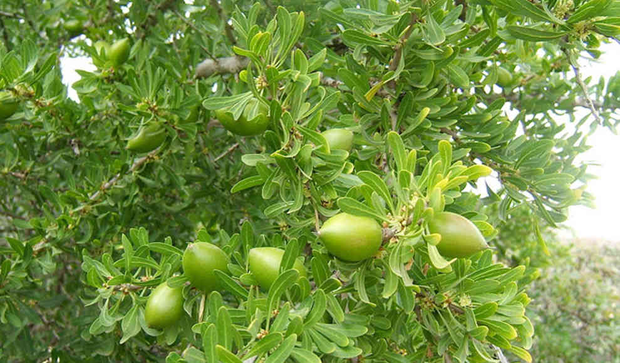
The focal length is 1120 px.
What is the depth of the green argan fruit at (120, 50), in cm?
79.4
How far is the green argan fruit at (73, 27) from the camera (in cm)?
108.2
